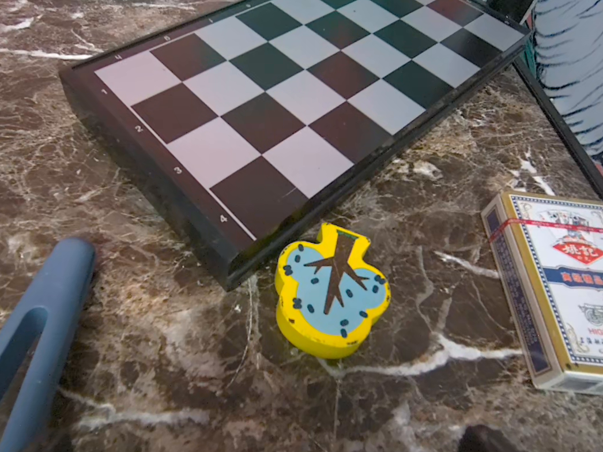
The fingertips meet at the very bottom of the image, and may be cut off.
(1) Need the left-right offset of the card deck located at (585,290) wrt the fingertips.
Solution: 14.7 centimeters to the right
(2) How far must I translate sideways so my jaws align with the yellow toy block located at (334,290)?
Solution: 3.1 centimeters to the right
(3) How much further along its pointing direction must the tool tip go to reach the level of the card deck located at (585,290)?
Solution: approximately 8.4 centimeters
